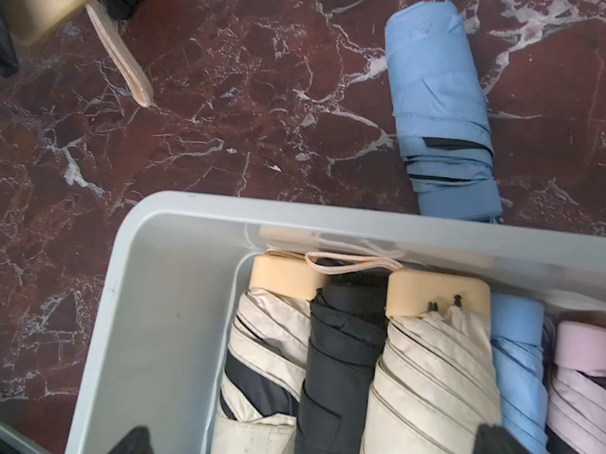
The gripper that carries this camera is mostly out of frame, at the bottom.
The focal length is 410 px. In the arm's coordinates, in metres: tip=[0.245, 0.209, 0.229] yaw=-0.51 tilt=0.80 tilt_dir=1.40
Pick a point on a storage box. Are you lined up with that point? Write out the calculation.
Storage box: pixel (153, 247)
Where the gripper would land if lowered vertically: (390, 393)
Offset right in the image: about -0.127 m
Offset up in the image: about 0.069 m
Image right, in the arm's axes = (cos(yaw), sin(yaw)) = (cos(-0.51), sin(-0.51)) = (0.873, -0.488)
Image up, in the arm's axes = (-sin(yaw), cos(yaw)) = (0.488, 0.873)
Move = offset right * image right + offset up * image up = -0.127 * (0.873, -0.488) + 0.069 * (0.488, 0.873) = (-0.077, 0.122) m
New position = tip + move = (0.245, 0.209) + (-0.077, 0.122) = (0.168, 0.331) m
Length of the move = sqrt((-0.077)^2 + 0.122^2) = 0.144 m
Lined up (within 0.02 m)? 0.144 >= 0.02, so no
